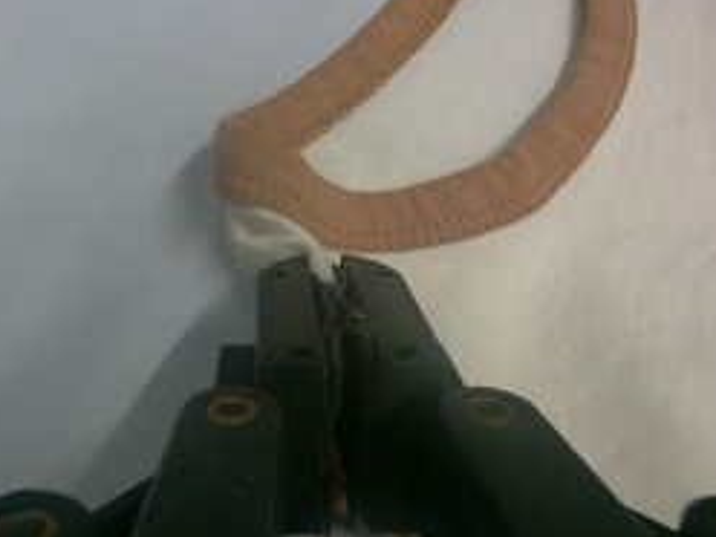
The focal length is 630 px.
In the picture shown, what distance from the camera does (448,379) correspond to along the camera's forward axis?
8.0cm

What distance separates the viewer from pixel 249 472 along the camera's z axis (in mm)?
61

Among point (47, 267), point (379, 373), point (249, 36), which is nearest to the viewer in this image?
point (379, 373)

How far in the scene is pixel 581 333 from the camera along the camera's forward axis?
0.119 m

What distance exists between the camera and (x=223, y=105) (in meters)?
0.122

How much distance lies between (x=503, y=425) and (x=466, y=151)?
0.070m

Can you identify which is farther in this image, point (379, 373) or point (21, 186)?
point (21, 186)

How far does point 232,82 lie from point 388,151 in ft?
0.111

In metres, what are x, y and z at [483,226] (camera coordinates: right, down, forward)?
(0.023, -0.008, 0.122)

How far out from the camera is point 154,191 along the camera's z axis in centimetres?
11.2

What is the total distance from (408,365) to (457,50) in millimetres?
83

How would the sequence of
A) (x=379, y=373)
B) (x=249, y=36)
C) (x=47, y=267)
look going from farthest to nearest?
(x=249, y=36)
(x=47, y=267)
(x=379, y=373)

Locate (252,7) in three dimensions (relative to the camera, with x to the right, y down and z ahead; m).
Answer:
(-0.022, -0.055, 0.131)

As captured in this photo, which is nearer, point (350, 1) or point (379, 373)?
point (379, 373)

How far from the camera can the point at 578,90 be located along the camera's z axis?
13.8cm

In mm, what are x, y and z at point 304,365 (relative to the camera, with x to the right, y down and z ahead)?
(-7, 12, 75)

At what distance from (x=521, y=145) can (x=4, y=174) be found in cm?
9.9

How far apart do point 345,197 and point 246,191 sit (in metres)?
0.018

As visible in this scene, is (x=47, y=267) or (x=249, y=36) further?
(x=249, y=36)

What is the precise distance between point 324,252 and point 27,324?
0.052 metres

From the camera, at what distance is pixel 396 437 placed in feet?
0.258

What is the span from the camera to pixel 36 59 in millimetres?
117

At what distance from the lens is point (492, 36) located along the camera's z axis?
14.0cm
